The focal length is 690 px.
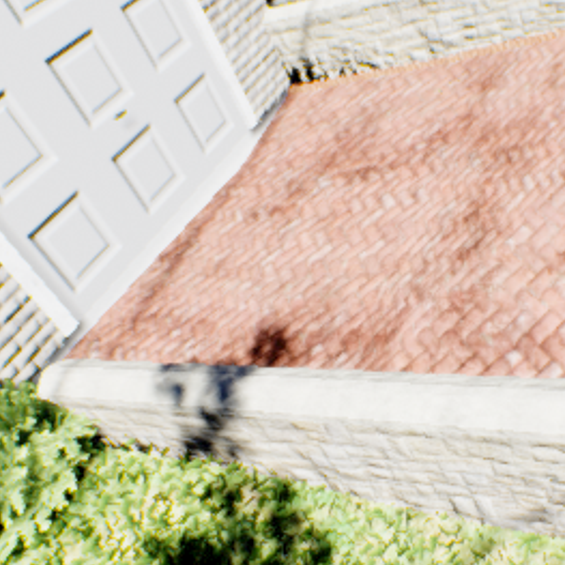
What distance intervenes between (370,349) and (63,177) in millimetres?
3049

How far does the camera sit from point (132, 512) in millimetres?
5118

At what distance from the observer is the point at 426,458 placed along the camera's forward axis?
3.85m

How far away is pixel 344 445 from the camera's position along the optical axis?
414 cm

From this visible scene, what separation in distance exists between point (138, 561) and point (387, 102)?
5271 mm

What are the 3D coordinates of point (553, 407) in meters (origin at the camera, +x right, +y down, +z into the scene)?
(1.35, 0.62, 3.19)

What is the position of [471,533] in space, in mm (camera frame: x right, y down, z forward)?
(1196, 1577, 4079)

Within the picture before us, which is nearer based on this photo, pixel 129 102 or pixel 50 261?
pixel 50 261

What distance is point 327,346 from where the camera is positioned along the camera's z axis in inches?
213

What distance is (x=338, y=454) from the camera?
4.25 meters

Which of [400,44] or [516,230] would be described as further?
[400,44]

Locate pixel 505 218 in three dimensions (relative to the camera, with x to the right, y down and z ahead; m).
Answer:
(1.82, -0.52, 5.34)

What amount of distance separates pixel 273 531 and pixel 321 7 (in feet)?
19.1

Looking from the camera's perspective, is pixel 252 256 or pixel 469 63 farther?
pixel 469 63

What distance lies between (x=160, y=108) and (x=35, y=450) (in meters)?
3.56

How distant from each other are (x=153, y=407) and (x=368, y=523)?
164cm

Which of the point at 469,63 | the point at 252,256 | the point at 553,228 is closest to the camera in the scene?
the point at 553,228

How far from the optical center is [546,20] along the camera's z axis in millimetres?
6771

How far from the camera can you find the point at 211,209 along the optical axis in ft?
25.0

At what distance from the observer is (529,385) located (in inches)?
133

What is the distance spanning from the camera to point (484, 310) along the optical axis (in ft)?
15.9

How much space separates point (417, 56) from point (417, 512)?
533 centimetres

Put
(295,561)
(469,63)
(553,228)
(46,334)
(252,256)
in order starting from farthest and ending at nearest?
(469,63)
(252,256)
(46,334)
(553,228)
(295,561)
